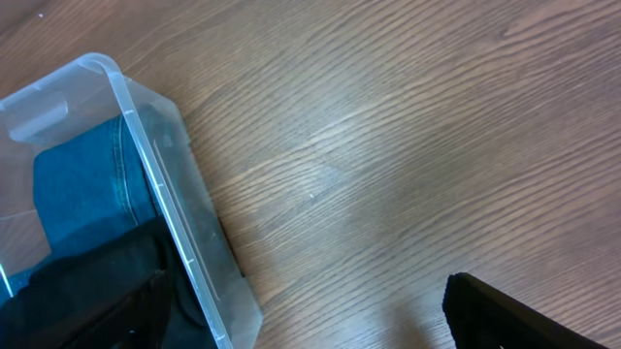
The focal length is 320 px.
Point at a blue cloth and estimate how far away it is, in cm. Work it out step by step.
Position in the image: (95, 203)
Edge pixels: (40, 154), (91, 249)
Size in the image = √((91 - 40)² + (249 - 154)²) = 108 px
Real size ≈ 14.0 cm
Depth = focal length · real size / size in the image = 320 · 14.0 / 108 = 41.5 cm
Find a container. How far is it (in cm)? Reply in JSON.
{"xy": [84, 93], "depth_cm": 35.1}
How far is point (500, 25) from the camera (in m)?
0.381
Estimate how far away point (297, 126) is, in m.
0.423
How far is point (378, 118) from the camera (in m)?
0.406
